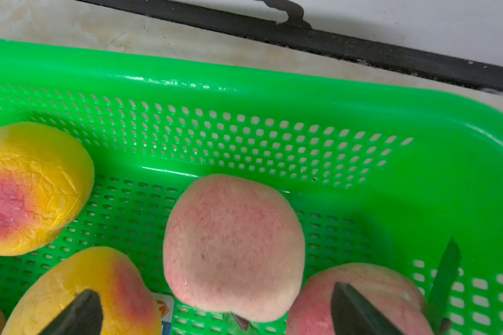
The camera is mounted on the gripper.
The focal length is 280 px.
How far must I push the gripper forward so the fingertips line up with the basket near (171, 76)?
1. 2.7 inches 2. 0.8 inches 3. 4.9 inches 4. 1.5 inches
1
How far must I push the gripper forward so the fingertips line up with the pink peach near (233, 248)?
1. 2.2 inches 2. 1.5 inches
2
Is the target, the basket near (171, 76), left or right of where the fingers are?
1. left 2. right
1
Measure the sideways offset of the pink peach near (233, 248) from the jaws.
0.3 inches right.
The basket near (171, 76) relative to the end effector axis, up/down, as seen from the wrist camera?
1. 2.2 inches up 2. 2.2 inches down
1
